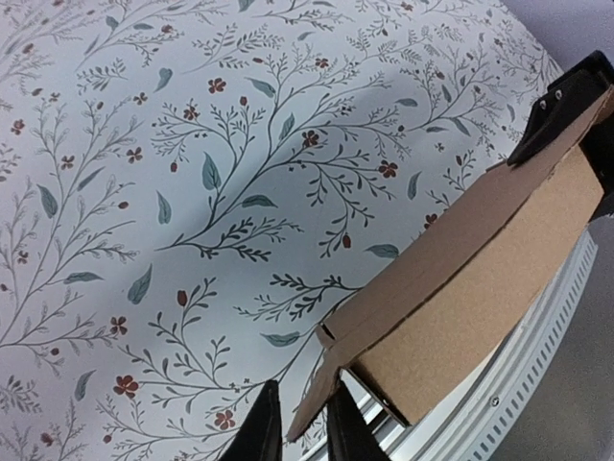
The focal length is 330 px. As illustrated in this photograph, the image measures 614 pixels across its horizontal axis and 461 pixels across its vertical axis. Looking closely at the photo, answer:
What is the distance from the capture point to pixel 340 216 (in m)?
0.26

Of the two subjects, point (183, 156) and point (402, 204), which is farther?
point (402, 204)

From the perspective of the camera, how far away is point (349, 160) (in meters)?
0.27

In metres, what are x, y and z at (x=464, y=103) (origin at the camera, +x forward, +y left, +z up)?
(0.326, -0.184, 0.140)

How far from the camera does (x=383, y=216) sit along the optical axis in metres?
0.27

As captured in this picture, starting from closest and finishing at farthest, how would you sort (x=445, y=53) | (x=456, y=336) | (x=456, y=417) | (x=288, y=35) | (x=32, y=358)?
(x=456, y=336), (x=32, y=358), (x=456, y=417), (x=288, y=35), (x=445, y=53)

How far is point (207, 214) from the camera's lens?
0.783 ft

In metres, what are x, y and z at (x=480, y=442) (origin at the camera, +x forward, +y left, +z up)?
(0.242, -0.174, -0.213)

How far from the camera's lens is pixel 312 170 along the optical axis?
10.43 inches

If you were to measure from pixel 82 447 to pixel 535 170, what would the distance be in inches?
14.15

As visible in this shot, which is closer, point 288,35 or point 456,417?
point 456,417

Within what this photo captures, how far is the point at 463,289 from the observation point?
12.2cm

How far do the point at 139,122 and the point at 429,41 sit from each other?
337 millimetres

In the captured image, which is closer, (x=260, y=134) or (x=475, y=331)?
(x=475, y=331)

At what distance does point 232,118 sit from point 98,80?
0.14m

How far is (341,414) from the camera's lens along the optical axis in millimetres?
71

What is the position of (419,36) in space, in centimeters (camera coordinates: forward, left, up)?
(33.7, -14.1, 23.1)

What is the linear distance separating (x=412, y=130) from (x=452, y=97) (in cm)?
8.4

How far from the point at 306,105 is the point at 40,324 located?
290 millimetres

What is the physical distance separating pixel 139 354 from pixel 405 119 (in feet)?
1.01

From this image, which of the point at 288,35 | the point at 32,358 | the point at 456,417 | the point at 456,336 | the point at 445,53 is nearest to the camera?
the point at 456,336

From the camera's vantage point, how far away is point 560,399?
0.897 ft

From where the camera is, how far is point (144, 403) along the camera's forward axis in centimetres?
19.7
